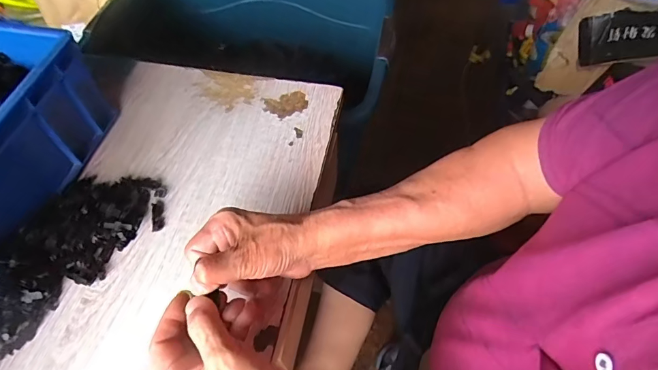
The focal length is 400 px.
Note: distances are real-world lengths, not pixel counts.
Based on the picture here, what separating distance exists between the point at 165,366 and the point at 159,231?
0.580 feet

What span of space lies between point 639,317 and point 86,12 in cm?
189.3

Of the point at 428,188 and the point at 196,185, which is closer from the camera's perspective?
the point at 428,188

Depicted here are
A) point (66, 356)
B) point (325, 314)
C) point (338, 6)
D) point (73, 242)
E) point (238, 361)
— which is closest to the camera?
point (238, 361)

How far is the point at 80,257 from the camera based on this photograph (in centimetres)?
41.6

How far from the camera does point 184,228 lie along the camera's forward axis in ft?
1.458

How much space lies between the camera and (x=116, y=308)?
0.395m

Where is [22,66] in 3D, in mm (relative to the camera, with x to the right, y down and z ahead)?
(-357, -139, 465)

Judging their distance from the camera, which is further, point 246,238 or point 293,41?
point 293,41

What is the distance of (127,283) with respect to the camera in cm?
41.0

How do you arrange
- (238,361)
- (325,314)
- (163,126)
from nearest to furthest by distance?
(238,361) < (163,126) < (325,314)

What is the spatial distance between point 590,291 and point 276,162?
0.342 m

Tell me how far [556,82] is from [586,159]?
28.32 inches

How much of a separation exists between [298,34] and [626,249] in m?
0.822

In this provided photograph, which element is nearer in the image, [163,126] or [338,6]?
[163,126]

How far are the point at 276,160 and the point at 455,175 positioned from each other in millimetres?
220

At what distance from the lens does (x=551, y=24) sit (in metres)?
1.211

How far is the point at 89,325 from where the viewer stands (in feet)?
1.268

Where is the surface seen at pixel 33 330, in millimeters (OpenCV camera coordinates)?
(-284, 140, 383)

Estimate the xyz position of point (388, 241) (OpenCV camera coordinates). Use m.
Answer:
(0.055, 0.051, 0.365)

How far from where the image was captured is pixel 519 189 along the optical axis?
1.152ft

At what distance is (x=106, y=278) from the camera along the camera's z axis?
1.350 feet

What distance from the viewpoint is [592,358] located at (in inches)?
9.35
